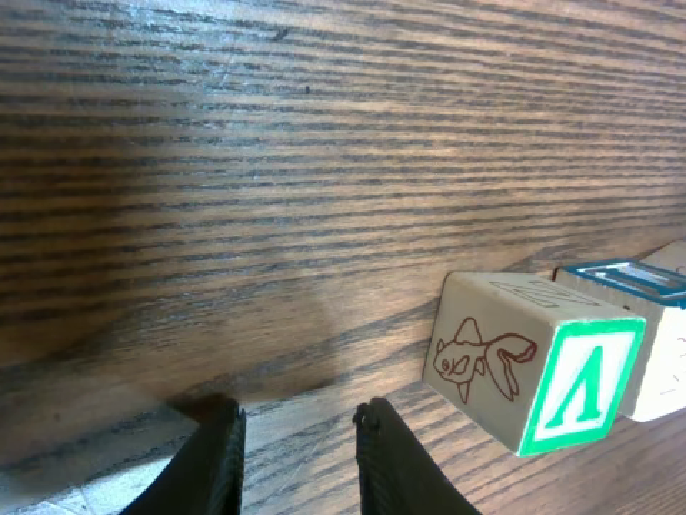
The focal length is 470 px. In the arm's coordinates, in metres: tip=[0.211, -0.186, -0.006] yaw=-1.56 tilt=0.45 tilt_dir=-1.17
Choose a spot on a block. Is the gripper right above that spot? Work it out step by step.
Block: at (538, 378)
Where the gripper would land: (277, 402)
Gap right in the picture ≈ 0.042 m
Gap up in the picture ≈ 0.013 m
Picture right, in the arm's axes = (cos(yaw), sin(yaw)) = (cos(-1.56), sin(-1.56)) = (0.011, -1.000)
Picture up, in the arm's axes = (-sin(yaw), cos(yaw)) = (1.000, 0.011)
Move = gap right × picture right + gap up × picture up = 0.042 × (0.011, -1.000) + 0.013 × (1.000, 0.011) = (0.013, -0.042) m
Target = tip + move = (0.211, -0.186) + (0.013, -0.042) = (0.224, -0.228) m
Distance to move = √(0.013² + (-0.042)²) = 0.044 m
Lined up (within 0.02 m)? 0.044 ≥ 0.02, so no
